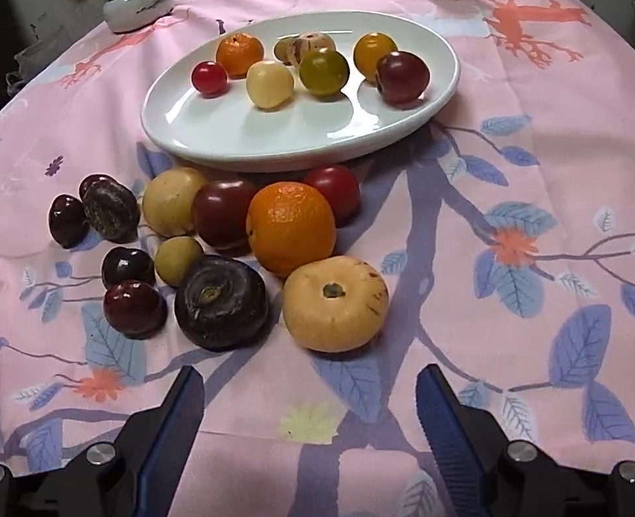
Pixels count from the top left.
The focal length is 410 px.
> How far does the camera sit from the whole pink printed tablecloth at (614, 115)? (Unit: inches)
10 inches.
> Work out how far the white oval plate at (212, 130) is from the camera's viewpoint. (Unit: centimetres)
30 centimetres.
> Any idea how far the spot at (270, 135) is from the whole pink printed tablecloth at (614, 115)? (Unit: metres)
0.27 metres.
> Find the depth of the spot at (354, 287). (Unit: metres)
0.17 metres.
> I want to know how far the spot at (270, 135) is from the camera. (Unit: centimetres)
28 centimetres.
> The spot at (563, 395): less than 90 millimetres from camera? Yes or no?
No.
